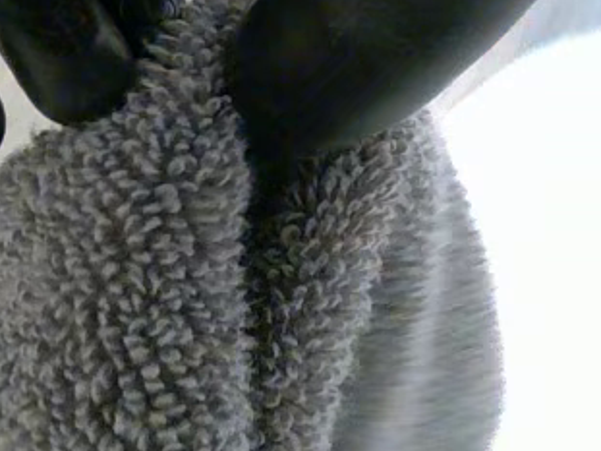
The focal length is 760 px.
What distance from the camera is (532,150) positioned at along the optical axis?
663 mm

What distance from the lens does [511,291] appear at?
49.2 centimetres

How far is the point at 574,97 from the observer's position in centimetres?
72.6

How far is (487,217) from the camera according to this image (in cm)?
59.3

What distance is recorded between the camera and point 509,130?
0.72 meters

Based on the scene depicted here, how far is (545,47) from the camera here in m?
0.90

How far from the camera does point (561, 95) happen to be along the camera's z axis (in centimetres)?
74.0

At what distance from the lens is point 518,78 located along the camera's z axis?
838mm

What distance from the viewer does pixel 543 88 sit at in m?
0.78
